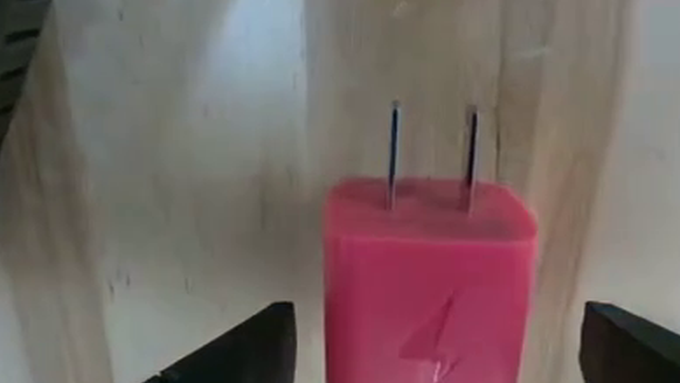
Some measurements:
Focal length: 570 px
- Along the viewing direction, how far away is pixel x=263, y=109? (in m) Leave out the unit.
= 0.112
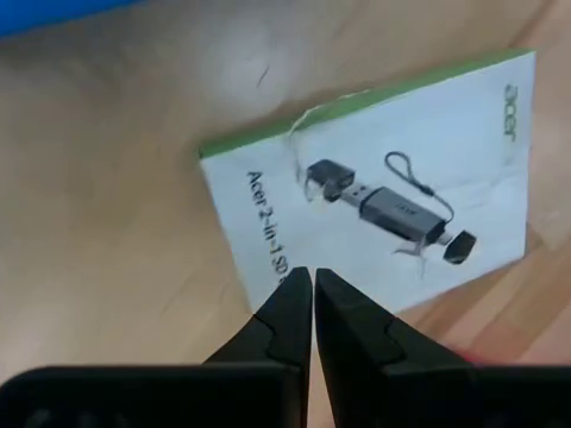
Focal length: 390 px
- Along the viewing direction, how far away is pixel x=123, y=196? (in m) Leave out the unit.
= 0.115
